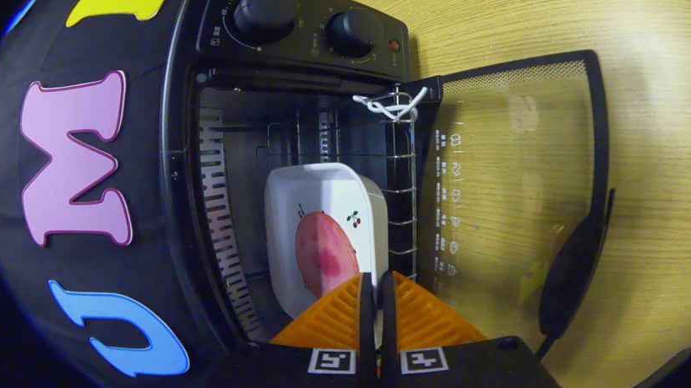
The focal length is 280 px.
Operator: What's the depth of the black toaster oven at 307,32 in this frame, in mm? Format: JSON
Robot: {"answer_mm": 139}
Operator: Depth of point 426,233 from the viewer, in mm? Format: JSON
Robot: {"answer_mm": 242}
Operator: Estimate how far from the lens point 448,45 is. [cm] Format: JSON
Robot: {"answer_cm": 18.1}
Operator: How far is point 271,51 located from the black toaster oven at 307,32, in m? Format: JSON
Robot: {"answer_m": 0.029}
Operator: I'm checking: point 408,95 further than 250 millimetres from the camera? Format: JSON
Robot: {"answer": false}
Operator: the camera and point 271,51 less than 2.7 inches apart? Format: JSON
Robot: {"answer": false}
